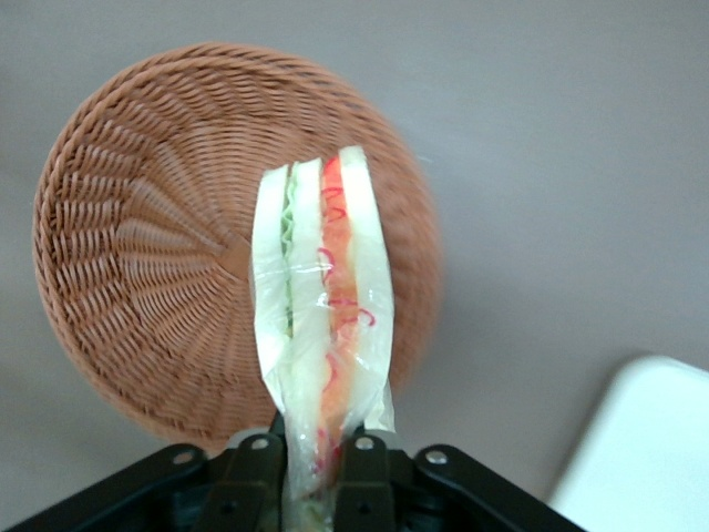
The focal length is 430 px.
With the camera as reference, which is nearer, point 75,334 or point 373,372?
point 373,372

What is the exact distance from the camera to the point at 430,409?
363 mm

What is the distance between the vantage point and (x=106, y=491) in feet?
0.32

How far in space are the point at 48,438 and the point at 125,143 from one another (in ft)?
0.95

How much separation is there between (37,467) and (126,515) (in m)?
0.43

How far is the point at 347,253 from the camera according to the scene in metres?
0.15

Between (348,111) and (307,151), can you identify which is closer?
(348,111)

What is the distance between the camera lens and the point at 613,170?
31.7 centimetres

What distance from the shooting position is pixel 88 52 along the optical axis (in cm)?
33.3

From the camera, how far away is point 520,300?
0.34 metres

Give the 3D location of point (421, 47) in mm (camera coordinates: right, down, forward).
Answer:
(47, -164, 312)

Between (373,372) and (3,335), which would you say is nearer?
(373,372)

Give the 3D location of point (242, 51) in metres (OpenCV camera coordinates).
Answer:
(-0.073, -0.138, 0.268)

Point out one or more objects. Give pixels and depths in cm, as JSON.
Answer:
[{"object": "basket", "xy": [144, 255], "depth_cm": 34.4}, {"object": "sandwich", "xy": [324, 299], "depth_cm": 14.1}]

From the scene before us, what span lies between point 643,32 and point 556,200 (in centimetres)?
12.5

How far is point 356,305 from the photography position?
139mm

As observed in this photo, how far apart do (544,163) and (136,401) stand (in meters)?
0.36

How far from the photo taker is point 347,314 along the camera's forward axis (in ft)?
0.45
